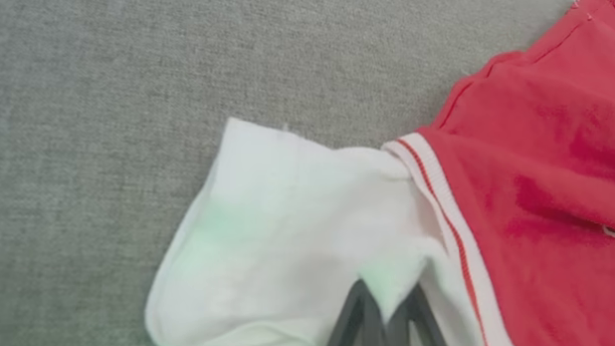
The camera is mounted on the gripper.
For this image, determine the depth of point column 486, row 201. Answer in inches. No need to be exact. 6 in
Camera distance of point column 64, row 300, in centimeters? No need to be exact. 11 cm
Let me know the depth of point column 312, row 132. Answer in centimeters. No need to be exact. 16 cm
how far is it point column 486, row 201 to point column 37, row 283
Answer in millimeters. 122 mm
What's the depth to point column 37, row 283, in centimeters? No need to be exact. 11 cm
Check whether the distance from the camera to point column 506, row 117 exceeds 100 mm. yes
